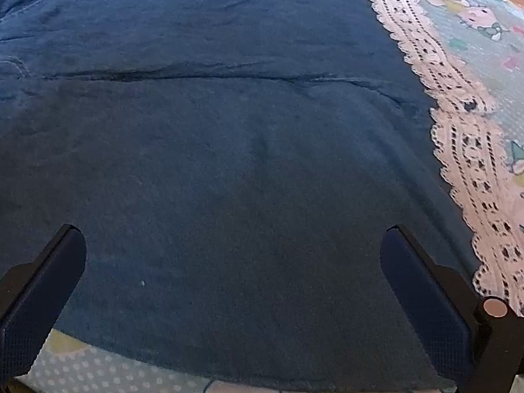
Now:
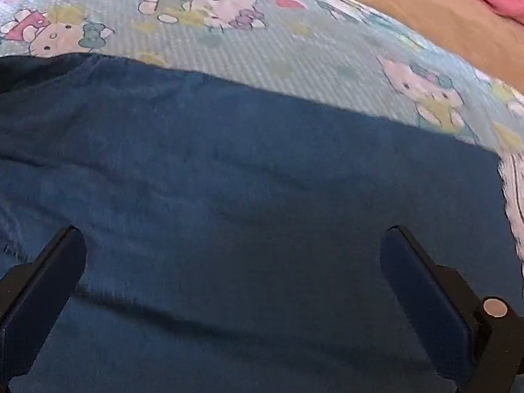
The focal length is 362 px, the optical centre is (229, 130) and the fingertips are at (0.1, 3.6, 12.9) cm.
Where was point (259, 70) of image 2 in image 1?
out of view
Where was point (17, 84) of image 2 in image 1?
[9, 11]
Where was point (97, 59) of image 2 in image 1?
out of view
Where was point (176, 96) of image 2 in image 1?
out of view
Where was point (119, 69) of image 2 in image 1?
out of view
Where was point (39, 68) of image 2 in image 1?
out of view
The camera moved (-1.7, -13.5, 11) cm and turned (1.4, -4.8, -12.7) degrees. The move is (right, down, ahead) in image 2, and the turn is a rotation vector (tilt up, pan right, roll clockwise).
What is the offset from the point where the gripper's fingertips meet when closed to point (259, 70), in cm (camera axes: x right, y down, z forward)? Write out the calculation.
In image 1: out of view, so can't triangulate
Depth ≈ 29.5 cm
Right of the camera = (x - centre x) · depth / focal length = (259 - 229) · 29.5 / 362 = 2.4 cm
Down from the camera = (y - centre y) · depth / focal length = (70 - 130) · 29.5 / 362 = -4.9 cm
Offset = (right, down, depth) - fingertips = (2.4, -4.9, 29.5) - (0.1, 3.6, 12.9) = (2.3, -8.5, 16.6) cm
Would the fingertips close on that exact spot? no
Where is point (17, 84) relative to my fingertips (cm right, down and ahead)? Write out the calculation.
In image 1: (9, 11)
Lens distortion: too large to triangulate
Depth ≈ 23.5 cm
Right of the camera ≈ -15.8 cm
Down from the camera ≈ -3.4 cm
Offset = (right, down, depth) - fingertips = (-15.8, -3.4, 23.5) - (0.1, 3.6, 12.9) = (-15.9, -7.0, 10.6) cm
Would the fingertips close on that exact spot? no
